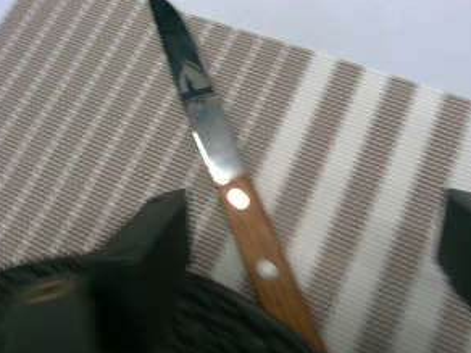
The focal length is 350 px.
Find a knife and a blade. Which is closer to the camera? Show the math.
Knife: at (281, 299), depth ≈ 12.0 cm
Blade: at (212, 132), depth ≈ 14.1 cm
Depths: 12.0 < 14.1
Answer: knife
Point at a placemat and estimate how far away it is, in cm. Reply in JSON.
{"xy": [66, 144], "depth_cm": 15.0}
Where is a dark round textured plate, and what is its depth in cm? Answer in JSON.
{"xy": [226, 344], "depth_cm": 10.5}
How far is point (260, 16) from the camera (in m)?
0.158
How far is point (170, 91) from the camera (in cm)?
15.2
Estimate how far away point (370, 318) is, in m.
0.121
